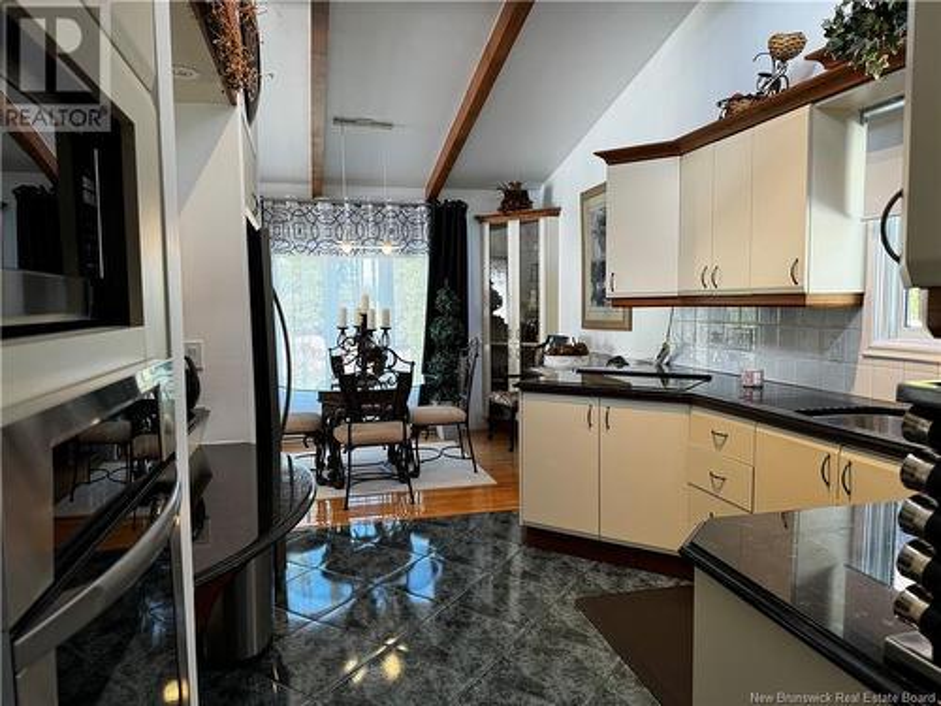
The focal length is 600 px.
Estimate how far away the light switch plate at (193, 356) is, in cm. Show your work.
Edge pixels: (196, 340), (197, 370)
Actual size ≈ 10.9 cm
Apparent size = sqrt((197 - 196)^2 + (370 - 340)^2) = 30 px
Distance from the camera = focal length * actual size / apparent size = 600 * 10.9 / 30 = 218.0 cm
